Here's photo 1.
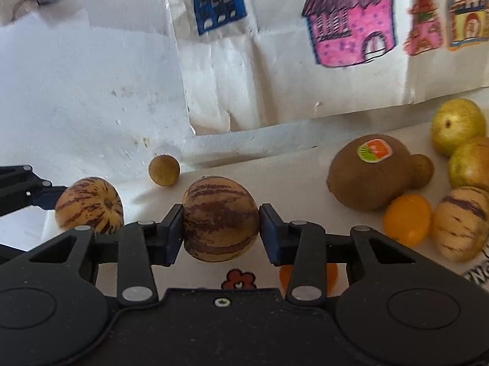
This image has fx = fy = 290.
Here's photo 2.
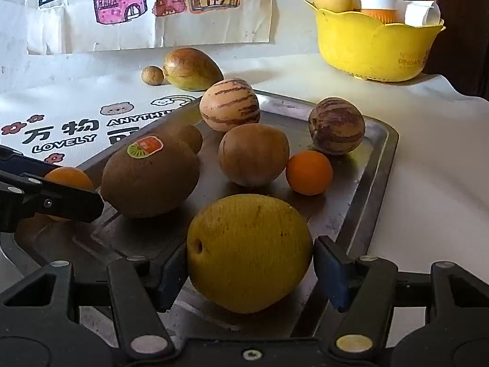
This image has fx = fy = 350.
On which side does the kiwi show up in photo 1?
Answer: Right.
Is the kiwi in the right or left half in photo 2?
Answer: Left.
